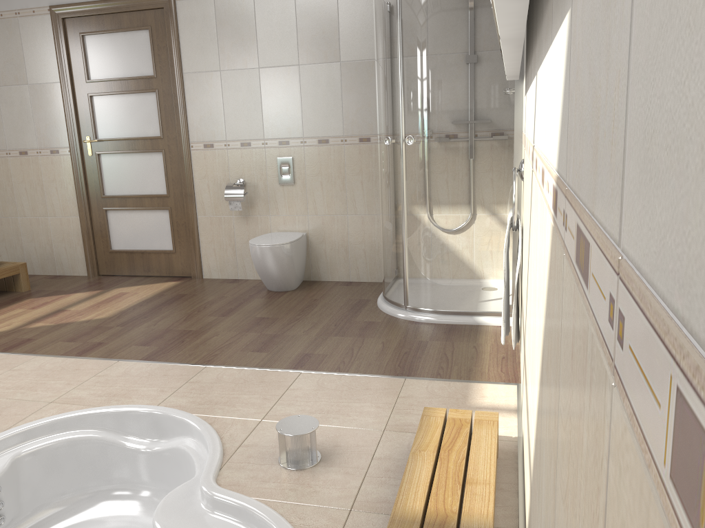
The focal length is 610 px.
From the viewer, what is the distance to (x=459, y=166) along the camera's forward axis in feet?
10.9

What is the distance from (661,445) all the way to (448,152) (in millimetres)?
3224

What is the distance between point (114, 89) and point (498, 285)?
130 inches

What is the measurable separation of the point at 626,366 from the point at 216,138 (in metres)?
4.57

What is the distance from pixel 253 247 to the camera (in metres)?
4.16

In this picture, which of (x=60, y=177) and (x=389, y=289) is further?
(x=60, y=177)

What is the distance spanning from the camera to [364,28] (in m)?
4.13

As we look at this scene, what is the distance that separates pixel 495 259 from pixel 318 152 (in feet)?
5.41

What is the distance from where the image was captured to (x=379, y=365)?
2.95 meters

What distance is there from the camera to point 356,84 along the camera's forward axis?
423 cm

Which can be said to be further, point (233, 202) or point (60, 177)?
point (60, 177)

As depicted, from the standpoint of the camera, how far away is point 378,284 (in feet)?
14.6

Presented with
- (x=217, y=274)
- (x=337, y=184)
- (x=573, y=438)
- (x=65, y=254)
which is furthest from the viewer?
(x=65, y=254)

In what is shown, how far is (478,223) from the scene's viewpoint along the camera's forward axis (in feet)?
11.1

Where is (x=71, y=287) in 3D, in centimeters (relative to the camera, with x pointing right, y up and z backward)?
(-219, -19, -476)

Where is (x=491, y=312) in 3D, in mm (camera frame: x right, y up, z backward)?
(787, -275, -3462)

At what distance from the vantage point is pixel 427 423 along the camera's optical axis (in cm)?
207

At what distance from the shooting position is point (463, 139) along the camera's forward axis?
10.8ft

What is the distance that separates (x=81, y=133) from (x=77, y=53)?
2.00ft

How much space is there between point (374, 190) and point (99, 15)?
248cm

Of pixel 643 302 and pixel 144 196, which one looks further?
pixel 144 196

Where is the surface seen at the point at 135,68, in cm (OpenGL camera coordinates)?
(-165, 149, -465)

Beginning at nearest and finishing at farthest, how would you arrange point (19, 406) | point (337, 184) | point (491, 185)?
point (19, 406) → point (491, 185) → point (337, 184)
